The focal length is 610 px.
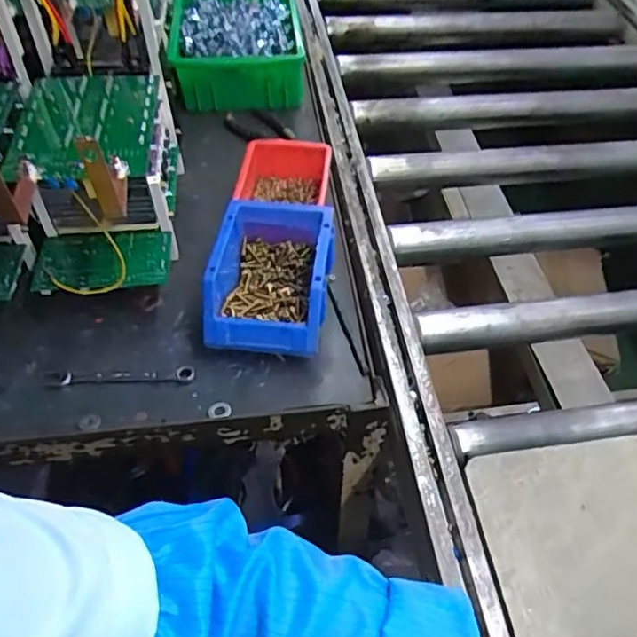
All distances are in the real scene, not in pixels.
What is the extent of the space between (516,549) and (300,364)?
0.256 meters

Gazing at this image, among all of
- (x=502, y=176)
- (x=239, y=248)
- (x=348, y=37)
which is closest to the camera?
(x=239, y=248)

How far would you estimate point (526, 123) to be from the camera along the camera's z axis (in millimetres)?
1017

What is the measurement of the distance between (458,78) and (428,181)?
13.98 inches

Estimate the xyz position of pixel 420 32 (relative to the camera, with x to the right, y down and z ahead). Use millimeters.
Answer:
(193, -525, 1168)

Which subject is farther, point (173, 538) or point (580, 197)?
point (580, 197)

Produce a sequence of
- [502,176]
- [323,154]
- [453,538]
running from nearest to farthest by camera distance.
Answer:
[453,538] < [323,154] < [502,176]

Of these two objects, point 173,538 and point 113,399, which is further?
point 113,399

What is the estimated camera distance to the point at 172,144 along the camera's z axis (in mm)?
737

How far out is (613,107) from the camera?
102.5 cm

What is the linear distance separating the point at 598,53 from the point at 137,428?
106.1 cm

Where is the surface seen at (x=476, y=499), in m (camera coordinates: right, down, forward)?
(0.136, 0.156, 0.501)

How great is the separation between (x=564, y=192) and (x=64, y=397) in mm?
758

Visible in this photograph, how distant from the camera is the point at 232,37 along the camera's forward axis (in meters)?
0.886

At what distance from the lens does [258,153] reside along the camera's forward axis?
0.747m

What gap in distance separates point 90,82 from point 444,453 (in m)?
0.517

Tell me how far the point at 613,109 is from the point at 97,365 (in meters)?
0.920

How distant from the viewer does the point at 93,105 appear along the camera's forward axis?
0.657 meters

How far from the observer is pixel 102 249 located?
2.124 feet

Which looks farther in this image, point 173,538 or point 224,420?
point 224,420

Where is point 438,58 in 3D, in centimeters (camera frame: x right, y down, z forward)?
(21.4, -45.3, 110.3)

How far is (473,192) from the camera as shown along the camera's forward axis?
3.673ft

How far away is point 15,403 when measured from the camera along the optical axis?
564 millimetres
